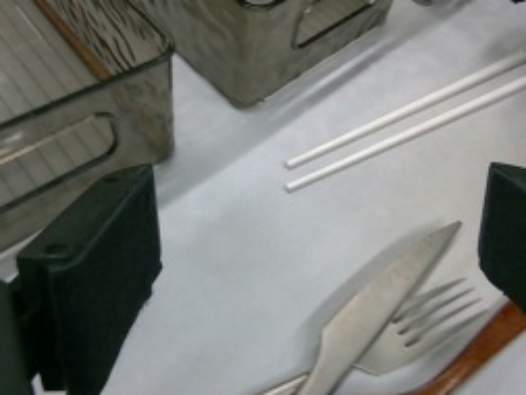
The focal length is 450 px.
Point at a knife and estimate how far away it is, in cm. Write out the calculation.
Pixel: (350, 331)
Edge pixels: (353, 297), (386, 323)
Size in pixels = sqrt((386 - 353)^2 + (323 - 297)^2) = 42 px
Physical size: about 1.9 cm
Distance = focal length * physical size / size in pixels = 450 * 1.9 / 42 = 20.4 cm
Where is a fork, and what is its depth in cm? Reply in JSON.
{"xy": [414, 333], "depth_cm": 21.2}
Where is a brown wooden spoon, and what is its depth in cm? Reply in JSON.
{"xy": [510, 321], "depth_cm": 21.7}
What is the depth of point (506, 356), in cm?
21.4
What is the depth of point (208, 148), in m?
0.253
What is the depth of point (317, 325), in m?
0.209
